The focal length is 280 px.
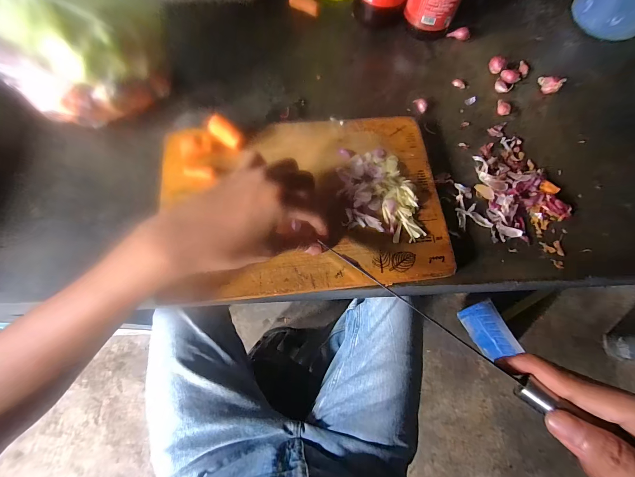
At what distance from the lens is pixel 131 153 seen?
328mm

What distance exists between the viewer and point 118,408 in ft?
3.059

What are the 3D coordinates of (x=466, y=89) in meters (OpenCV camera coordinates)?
(0.201, -0.201, 0.374)

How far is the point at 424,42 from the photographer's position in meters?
0.402

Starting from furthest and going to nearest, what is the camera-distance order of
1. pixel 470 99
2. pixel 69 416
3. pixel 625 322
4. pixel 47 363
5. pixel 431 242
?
pixel 625 322
pixel 69 416
pixel 470 99
pixel 431 242
pixel 47 363

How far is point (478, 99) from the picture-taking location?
36.9 centimetres

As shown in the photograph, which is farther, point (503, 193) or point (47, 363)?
point (503, 193)

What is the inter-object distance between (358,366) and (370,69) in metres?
0.482

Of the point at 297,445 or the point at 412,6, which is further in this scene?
the point at 297,445

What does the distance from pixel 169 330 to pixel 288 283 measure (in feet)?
1.189

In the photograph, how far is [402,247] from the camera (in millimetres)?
283

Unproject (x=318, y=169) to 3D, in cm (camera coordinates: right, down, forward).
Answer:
(0.1, -7.7, 30.8)

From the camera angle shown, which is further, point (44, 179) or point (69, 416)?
point (69, 416)

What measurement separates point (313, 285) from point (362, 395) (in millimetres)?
310

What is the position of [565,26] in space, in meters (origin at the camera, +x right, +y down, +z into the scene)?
(0.377, -0.322, 0.420)

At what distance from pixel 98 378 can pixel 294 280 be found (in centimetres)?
109.3

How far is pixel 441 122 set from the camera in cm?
35.9

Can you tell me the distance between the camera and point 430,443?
92.0cm

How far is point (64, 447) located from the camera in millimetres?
887

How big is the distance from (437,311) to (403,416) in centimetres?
69.1

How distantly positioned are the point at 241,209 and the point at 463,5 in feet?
1.572

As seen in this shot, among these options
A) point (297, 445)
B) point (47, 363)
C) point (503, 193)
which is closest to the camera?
point (47, 363)

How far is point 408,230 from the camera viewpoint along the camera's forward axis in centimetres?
28.7
